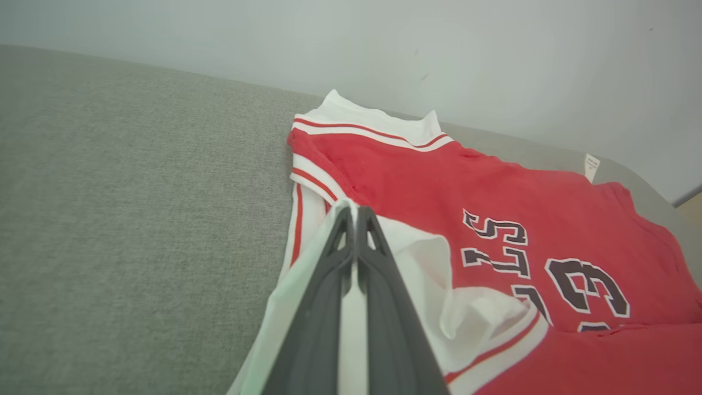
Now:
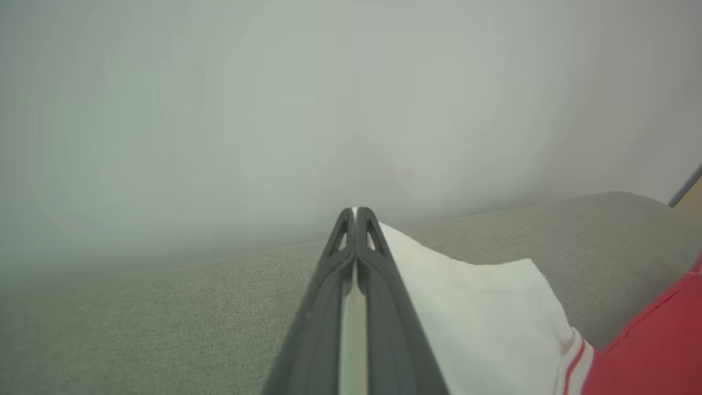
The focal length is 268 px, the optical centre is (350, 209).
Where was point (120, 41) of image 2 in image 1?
out of view
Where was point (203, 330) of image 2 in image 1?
[244, 106]
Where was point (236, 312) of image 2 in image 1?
[269, 106]
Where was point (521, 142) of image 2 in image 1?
[544, 80]
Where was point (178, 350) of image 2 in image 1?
[226, 108]
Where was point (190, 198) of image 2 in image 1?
[237, 40]
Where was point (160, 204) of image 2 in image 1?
[212, 38]
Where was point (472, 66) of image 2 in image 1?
out of view
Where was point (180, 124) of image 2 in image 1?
out of view
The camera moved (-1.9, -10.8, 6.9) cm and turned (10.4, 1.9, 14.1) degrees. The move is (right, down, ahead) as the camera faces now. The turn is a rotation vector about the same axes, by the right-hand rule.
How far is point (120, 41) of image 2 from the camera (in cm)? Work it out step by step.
In image 1: out of view, so can't triangulate
Estimated depth ≈ 22.8 cm
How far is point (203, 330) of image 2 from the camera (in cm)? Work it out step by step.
In image 1: (244, 106)
Lens distortion: small
Without the rotation = (244, 106) rotated by (-10.4, -1.9, -14.1) degrees = (223, 186)
Shift in y = 186 - 330 = -144 px
Pixels from centre = 186 - 209 = -23 px
Depth = (focal length · move down - pixels from centre · move ahead) / shift = (268 · (-10.8) - (-23) · 6.9) / (-144) = (-2894.4 - (-158.7)) / (-144) = -2735.7 / (-144) = 19.0 cm
